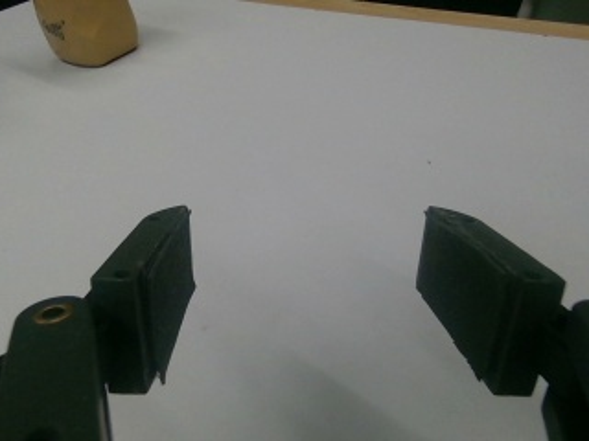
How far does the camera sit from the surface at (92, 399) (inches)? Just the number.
1.9
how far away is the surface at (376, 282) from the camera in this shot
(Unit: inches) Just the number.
6.2
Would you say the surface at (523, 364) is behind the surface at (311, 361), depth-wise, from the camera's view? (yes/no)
no
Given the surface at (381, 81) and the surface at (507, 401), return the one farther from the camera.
surface at (381, 81)
